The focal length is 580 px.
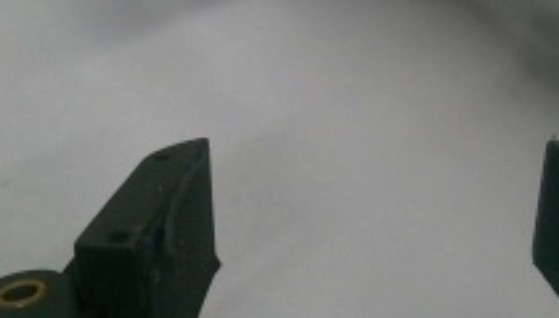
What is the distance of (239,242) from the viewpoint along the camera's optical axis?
0.168 meters

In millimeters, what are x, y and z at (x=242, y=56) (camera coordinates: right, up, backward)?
(-12, 35, -201)

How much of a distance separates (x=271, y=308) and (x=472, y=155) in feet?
0.337

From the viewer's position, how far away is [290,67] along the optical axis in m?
0.206

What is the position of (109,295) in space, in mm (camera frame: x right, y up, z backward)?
(-21, -17, -72)

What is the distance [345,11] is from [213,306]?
0.130 meters

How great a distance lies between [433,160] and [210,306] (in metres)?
0.098

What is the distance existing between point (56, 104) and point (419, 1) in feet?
0.512

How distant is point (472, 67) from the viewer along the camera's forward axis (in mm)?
239

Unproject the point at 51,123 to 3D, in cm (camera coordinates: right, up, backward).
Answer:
(-6.4, 1.0, -16.8)

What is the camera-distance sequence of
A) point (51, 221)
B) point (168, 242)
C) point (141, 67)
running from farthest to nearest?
point (141, 67) > point (51, 221) > point (168, 242)

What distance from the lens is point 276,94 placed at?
19.9 centimetres

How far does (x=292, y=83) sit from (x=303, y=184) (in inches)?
1.54

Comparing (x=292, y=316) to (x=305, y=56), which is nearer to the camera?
(x=292, y=316)

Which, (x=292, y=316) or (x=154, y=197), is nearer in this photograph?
(x=154, y=197)

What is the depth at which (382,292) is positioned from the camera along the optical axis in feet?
0.574

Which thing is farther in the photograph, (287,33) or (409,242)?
(287,33)

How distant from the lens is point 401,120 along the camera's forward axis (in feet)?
0.694

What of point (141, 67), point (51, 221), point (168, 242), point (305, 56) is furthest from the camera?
point (305, 56)

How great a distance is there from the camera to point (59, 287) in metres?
0.072

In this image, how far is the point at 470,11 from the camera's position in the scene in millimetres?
256

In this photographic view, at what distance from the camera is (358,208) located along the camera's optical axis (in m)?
0.187

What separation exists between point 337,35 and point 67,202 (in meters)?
0.117
